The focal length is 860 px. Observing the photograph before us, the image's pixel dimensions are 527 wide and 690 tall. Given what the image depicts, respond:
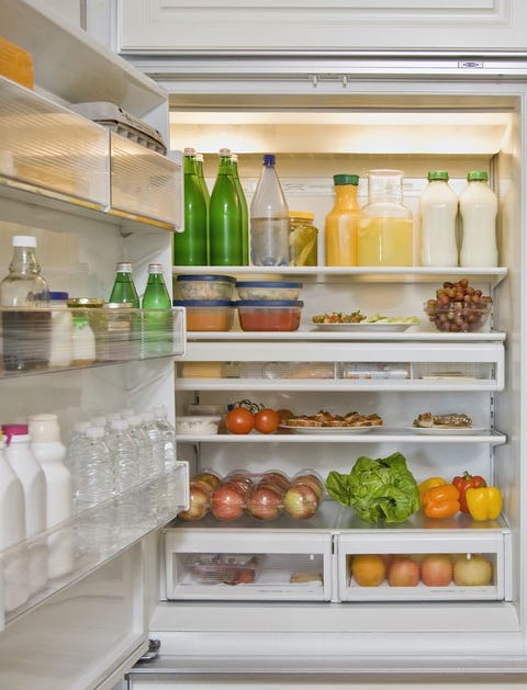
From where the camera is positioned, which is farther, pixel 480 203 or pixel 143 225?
pixel 480 203

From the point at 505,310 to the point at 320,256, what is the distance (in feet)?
1.69

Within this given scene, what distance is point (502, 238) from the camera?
2.13 m

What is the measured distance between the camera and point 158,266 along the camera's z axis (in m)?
1.67

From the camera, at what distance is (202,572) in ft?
6.86

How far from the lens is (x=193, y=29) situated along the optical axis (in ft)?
6.07

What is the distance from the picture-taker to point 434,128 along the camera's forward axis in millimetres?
2170

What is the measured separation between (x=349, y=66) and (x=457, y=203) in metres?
0.47

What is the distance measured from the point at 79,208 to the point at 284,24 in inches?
27.2

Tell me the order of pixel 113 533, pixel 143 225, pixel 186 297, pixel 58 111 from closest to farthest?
1. pixel 58 111
2. pixel 113 533
3. pixel 143 225
4. pixel 186 297

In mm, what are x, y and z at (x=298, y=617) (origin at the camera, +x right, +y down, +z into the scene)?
(80, 627, 1974)

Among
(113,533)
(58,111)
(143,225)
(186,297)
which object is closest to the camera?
(58,111)

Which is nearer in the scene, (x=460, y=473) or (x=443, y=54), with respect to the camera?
(x=443, y=54)

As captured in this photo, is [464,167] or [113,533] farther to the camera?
[464,167]

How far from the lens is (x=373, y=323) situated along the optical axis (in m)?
2.06

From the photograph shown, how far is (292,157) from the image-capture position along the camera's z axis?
2312 millimetres

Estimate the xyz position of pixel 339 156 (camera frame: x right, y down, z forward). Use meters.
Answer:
(0.21, -0.51, 2.31)

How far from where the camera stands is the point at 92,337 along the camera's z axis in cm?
128

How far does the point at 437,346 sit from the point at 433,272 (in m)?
0.17

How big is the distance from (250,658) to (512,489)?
72 cm

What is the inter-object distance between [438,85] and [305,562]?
1.16 m

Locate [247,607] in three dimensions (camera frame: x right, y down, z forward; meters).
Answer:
(-0.04, 0.61, 2.00)

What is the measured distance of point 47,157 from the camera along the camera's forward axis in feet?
3.82
